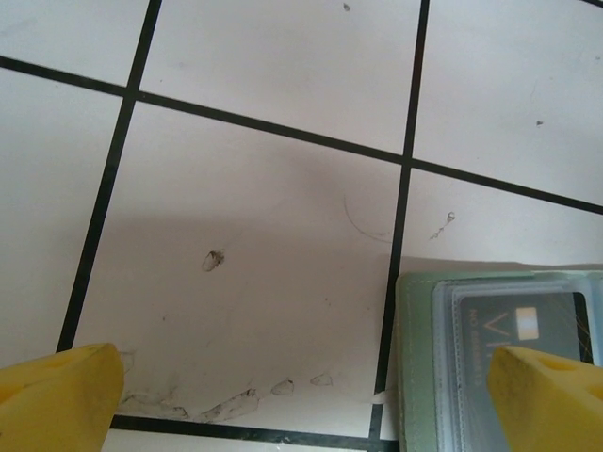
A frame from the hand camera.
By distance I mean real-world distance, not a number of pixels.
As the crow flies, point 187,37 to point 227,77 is 2 centimetres.
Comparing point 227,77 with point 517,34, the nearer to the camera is point 227,77.
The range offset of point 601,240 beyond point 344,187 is 2 centimetres.
